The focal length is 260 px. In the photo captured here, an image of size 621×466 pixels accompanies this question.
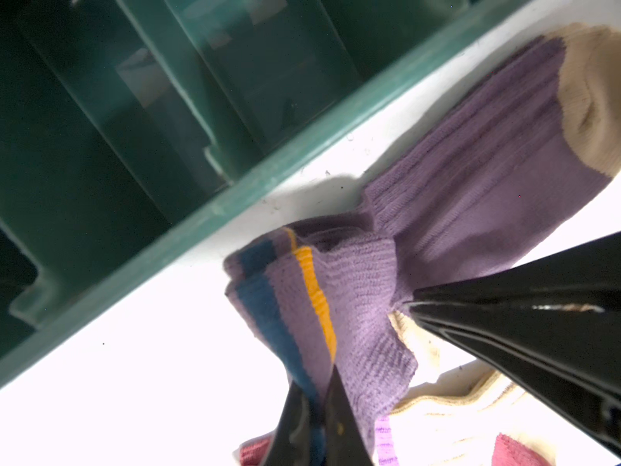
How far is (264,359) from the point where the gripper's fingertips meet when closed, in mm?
74

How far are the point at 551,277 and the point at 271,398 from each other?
0.156 metres

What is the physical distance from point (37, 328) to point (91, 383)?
132mm

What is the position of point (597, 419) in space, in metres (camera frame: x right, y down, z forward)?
(0.093, 0.056, 0.083)

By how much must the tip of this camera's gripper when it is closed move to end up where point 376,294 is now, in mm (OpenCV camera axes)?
(27, -26, 14)

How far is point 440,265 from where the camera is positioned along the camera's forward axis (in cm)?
13.5

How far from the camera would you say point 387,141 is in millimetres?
130

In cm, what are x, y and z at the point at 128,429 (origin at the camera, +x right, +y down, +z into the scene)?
(-11.6, 11.7, 16.9)

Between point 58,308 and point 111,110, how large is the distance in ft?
0.310

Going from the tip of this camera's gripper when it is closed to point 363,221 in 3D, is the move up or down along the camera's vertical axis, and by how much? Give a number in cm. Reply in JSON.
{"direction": "up", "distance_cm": 5.5}

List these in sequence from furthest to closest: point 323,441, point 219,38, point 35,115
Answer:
point 219,38
point 35,115
point 323,441

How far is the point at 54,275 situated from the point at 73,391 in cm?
13.9

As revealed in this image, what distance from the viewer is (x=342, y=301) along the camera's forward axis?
0.096 meters

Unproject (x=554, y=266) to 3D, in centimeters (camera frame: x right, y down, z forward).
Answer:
(7.6, 1.0, 8.0)

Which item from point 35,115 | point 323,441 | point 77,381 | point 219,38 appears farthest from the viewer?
point 77,381

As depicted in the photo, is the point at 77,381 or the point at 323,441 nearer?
the point at 323,441

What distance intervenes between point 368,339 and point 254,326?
5.6cm

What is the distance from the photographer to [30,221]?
2.99 inches

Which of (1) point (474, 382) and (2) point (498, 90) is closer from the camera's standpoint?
(2) point (498, 90)

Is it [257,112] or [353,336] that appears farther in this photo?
[257,112]

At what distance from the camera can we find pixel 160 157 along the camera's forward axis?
13.0 cm

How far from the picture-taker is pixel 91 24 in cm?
11.6

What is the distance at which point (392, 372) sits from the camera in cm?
11.1

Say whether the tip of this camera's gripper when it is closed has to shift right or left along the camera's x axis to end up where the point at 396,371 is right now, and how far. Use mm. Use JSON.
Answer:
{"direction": "right", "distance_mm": 37}

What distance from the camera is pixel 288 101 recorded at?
0.125 m

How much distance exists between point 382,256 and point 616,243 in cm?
6.7

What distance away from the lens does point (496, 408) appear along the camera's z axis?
0.158m
